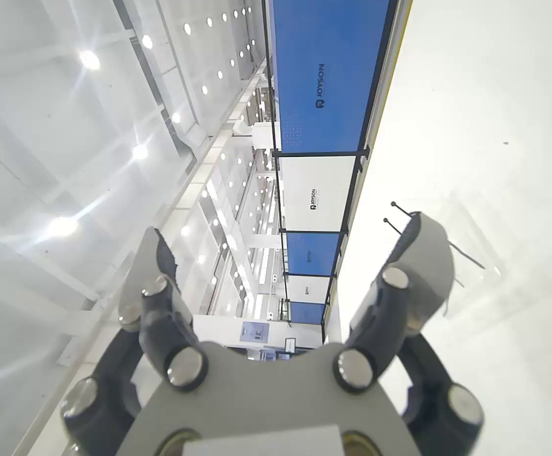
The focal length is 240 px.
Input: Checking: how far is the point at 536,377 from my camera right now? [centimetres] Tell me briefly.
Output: From the lens, the point at 536,377 is about 13.9 centimetres away.
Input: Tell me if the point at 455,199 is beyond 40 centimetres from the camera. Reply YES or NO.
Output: NO.
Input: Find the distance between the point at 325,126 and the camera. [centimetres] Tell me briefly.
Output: The point at 325,126 appears at a camera distance of 236.0 centimetres.
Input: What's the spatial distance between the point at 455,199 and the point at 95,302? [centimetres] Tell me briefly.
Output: The Euclidean distance from the point at 455,199 to the point at 95,302 measures 459.6 centimetres.
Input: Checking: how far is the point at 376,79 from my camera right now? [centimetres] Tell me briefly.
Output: The point at 376,79 lies at roughly 196.0 centimetres from the camera.
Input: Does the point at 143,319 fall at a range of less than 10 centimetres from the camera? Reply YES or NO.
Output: YES.
